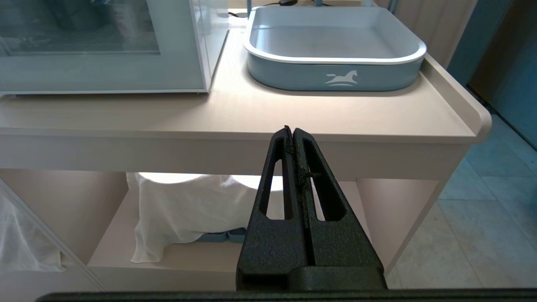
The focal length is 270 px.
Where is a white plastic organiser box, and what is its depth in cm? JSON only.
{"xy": [321, 48], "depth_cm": 64.0}
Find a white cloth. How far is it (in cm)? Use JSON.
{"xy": [28, 252], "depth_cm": 74.3}
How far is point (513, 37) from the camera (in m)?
1.90
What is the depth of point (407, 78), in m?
0.49
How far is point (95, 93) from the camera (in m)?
0.46
